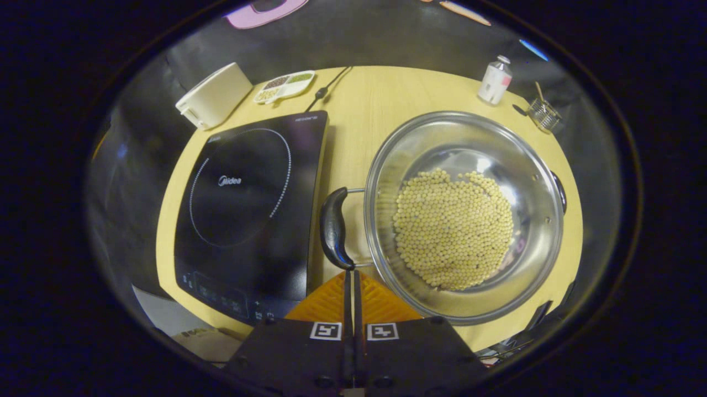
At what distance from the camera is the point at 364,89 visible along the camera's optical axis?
1.077 ft

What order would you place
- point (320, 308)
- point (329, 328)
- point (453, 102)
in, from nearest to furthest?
point (329, 328) < point (320, 308) < point (453, 102)

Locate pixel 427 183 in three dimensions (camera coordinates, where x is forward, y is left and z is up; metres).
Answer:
(0.225, -0.099, 0.030)

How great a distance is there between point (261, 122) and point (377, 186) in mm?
228

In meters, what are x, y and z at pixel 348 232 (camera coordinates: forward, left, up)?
(0.223, 0.007, -0.043)

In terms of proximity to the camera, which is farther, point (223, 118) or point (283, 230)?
point (223, 118)

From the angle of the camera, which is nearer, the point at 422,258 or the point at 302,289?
the point at 302,289

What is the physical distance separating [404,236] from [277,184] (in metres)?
0.167

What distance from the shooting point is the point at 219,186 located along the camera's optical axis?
0.639 ft

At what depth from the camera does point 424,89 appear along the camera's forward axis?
1.034 ft

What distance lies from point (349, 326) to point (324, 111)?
28.3cm

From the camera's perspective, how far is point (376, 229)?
0.152m

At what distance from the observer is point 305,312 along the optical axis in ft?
0.263

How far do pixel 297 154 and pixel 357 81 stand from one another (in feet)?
1.050

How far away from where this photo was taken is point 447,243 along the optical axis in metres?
0.196

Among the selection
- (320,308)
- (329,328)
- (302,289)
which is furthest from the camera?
(302,289)

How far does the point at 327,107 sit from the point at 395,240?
31.3 centimetres

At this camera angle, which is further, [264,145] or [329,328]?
[264,145]

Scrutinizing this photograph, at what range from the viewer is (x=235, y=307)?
0.457 ft

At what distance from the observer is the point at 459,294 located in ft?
0.545

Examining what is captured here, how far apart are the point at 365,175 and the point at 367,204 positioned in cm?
10.0

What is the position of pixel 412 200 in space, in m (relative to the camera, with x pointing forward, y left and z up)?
(0.221, -0.076, 0.003)

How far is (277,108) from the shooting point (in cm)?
33.1
